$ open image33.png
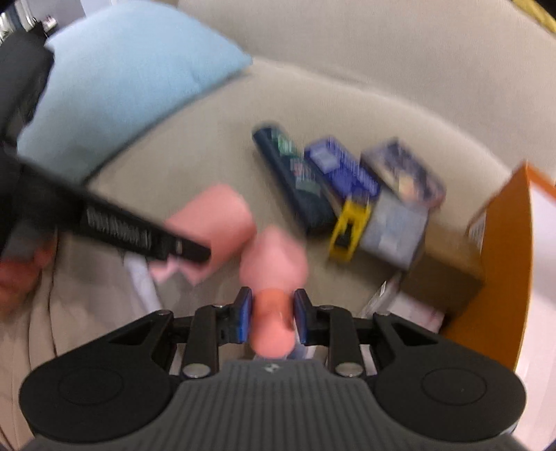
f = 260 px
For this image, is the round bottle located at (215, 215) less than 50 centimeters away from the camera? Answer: Yes.
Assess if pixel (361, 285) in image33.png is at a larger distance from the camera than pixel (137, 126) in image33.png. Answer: No.
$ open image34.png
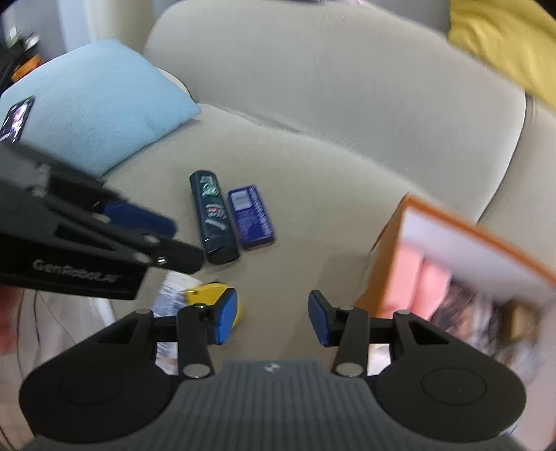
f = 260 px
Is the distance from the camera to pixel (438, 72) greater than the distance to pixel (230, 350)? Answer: Yes.
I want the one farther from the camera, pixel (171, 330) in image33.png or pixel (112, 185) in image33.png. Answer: pixel (112, 185) in image33.png
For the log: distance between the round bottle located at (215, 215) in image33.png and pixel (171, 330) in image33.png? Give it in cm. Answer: 12.3
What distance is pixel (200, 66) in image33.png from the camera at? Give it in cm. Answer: 32.3
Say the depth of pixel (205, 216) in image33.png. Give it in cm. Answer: 19.2
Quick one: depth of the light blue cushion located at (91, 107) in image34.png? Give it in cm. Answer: 34.3
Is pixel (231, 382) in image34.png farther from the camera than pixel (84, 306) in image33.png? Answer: No.
